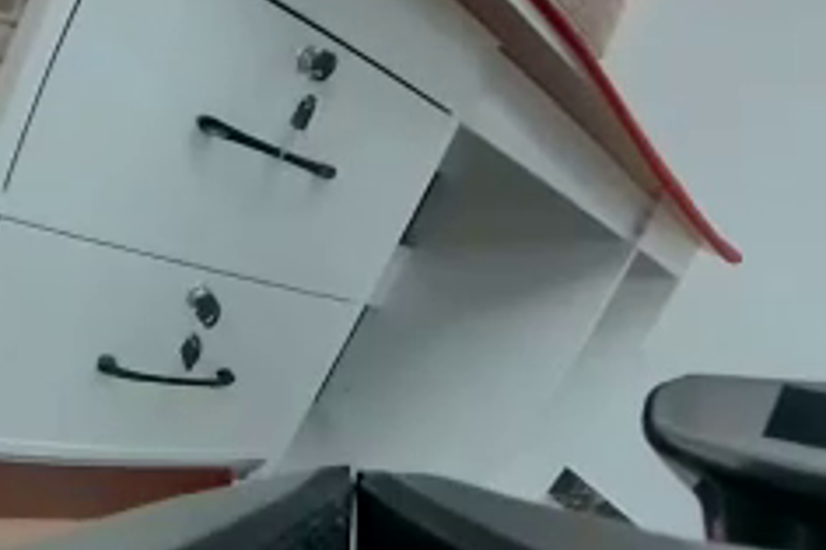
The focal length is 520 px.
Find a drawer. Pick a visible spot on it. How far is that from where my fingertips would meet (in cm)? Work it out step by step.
Where the fingertips would meet: at (379, 450), depth ≈ 11.0 cm
Drawer: at (166, 43), depth ≈ 29.4 cm
Forward = object depth - fingertip depth = 29.4 - 11.0 = 18.4 cm
Right of the fingertips ≈ -11.2 cm
Down from the fingertips ≈ -15.0 cm
Total distance = √(forward² + right² + down²) = √(18.4² + (-11.2)² + (-15.0)²) = 26.2 cm
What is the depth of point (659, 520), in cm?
103.1
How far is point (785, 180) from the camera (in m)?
1.04
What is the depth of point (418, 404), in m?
0.98
